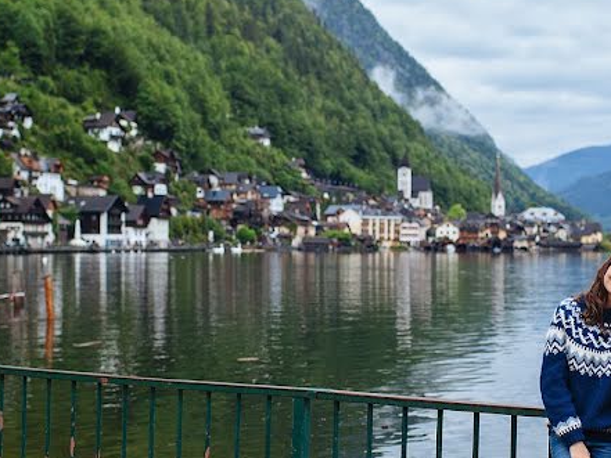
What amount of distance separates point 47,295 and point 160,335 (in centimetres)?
657

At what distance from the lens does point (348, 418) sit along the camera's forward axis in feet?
70.4

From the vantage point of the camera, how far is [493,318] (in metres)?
49.5

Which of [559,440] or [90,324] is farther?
[90,324]

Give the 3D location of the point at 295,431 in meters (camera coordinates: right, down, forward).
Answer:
(-0.06, 1.36, 6.67)

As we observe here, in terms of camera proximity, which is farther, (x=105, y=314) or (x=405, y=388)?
(x=105, y=314)

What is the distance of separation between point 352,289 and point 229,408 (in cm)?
4654

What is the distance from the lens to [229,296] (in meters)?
57.9

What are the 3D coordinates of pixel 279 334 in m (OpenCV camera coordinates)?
(-1.00, 4.04, 38.28)

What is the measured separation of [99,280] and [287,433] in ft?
178

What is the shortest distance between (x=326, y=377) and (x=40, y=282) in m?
41.8

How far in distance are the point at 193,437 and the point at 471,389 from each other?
1003 centimetres

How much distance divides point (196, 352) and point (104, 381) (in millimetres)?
24931

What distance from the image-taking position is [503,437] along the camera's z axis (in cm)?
2088

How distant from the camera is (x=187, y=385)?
23.6 ft

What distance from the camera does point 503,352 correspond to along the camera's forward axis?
3494 cm

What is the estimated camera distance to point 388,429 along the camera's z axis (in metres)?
20.5

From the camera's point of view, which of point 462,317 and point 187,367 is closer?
point 187,367

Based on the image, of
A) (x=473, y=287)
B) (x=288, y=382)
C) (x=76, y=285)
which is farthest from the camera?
(x=473, y=287)

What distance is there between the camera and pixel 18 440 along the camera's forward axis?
58.4 feet

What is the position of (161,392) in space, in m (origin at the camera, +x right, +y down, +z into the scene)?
(-3.40, 3.88, 23.78)

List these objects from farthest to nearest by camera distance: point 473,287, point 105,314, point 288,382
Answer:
1. point 473,287
2. point 105,314
3. point 288,382

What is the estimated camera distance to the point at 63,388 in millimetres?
23695
